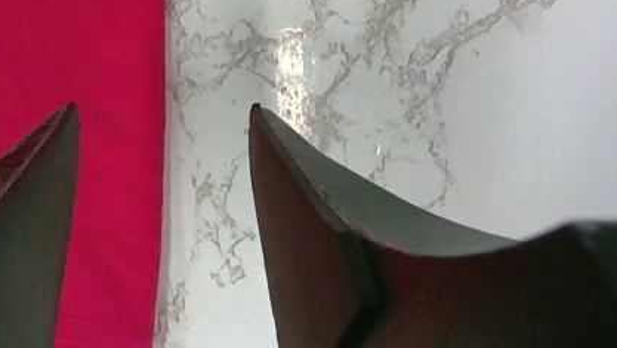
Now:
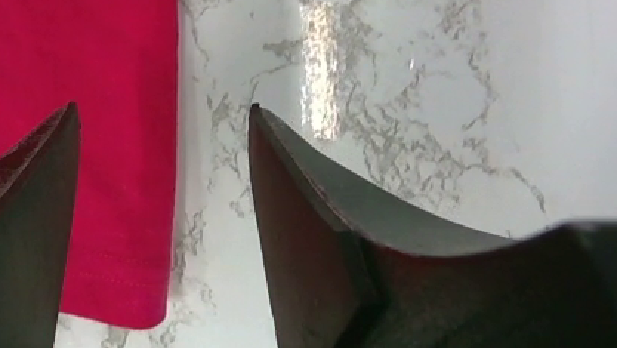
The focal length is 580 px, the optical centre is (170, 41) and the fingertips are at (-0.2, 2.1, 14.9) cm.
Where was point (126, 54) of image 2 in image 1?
[117, 135]
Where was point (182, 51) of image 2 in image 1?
[169, 133]
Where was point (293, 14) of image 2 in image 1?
[272, 102]
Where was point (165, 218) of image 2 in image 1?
[150, 290]
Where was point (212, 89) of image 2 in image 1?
[196, 169]
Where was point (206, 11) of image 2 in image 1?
[192, 97]
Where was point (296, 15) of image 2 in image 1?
[275, 103]
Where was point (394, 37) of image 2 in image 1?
[363, 125]
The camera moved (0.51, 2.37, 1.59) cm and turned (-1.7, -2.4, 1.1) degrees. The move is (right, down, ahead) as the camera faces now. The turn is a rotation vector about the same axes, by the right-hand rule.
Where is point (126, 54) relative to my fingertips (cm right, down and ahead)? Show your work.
Same point in image 1: (117, 135)
Lens distortion: small
Without the rotation = (117, 135) rotated by (1.7, 2.4, -1.1) degrees = (143, 118)
Parallax in y = 118 - 54 = 64 px
Pixels from centre = 118 - 41 = 77 px
Depth = (focal length * move down - pixels from centre * move ahead) / parallax = (580 * 2.37 - 77 * 1.59) / 64 = (1374.6 - 122.43) / 64 = 1252.17 / 64 = 19.6 cm
Right of the camera = (x - centre x) * depth / focal length = (126 - 170) * 19.6 / 580 = -1.5 cm
Down from the camera = (y - centre y) * depth / focal length = (54 - 41) * 19.6 / 580 = 0.4 cm
From the fingertips = (right, down, depth) - fingertips = (-1.5, 0.4, 19.6) - (-0.2, 2.1, 14.9) = (-1.3, -1.7, 4.7) cm
Between the fingers? no
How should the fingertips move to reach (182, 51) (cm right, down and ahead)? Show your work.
Same point in image 1: (169, 133)
Lens distortion: small
Without the rotation = (169, 133) rotated by (1.7, 2.4, -1.1) degrees = (195, 115)
Parallax in y = 115 - 51 = 64 px
Pixels from centre = 115 - 41 = 74 px
Depth = (focal length * move down - pixels from centre * move ahead) / parallax = (580 * 2.37 - 74 * 1.59) / 64 = (1374.6 - 117.66) / 64 = 1256.94 / 64 = 19.6 cm
Right of the camera = (x - centre x) * depth / focal length = (182 - 170) * 19.6 / 580 = 0.4 cm
Down from the camera = (y - centre y) * depth / focal length = (51 - 41) * 19.6 / 580 = 0.3 cm
From the fingertips = (right, down, depth) - fingertips = (0.4, 0.3, 19.6) - (-0.2, 2.1, 14.9) = (0.6, -1.8, 4.7) cm
Between the fingers? no
